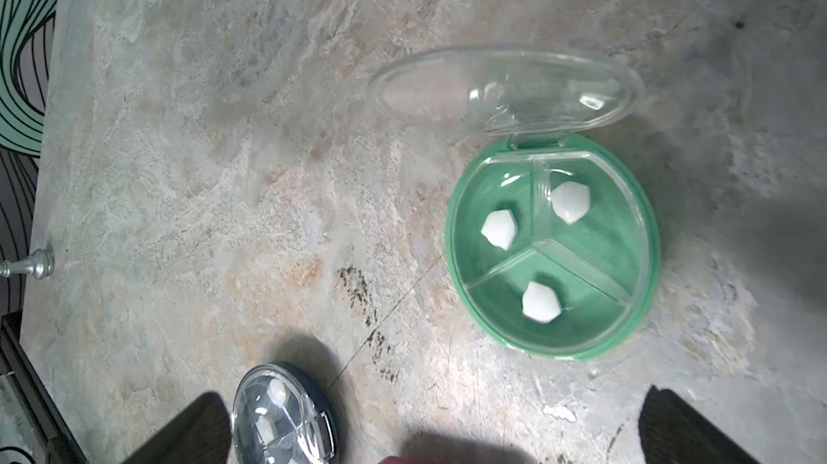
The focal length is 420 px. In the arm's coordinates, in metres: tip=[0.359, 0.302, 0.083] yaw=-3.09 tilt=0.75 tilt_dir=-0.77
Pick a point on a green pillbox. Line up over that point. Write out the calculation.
Green pillbox: pixel (553, 246)
Going straight down, the gripper lands at: (518, 341)
Error right in the picture: about 0.010 m
Error up in the picture: about 0.031 m
Picture right, in the arm's axes = (cos(yaw), sin(yaw)) = (cos(-3.09), sin(-3.09)) = (-0.999, -0.052)
Picture up, in the arm's axes = (-sin(yaw), cos(yaw)) = (0.052, -0.999)
Move = error right * picture right + error up * picture up = 0.010 * (-0.999, -0.052) + 0.031 * (0.052, -0.999) = (-0.008, -0.031) m
New position = tip + move = (0.359, 0.302) + (-0.008, -0.031) = (0.351, 0.271) m
Length of the move = sqrt((-0.008)^2 + (-0.031)^2) = 0.032 m
Lined up to begin with (within 0.02 m)? 0.032 >= 0.02, so no
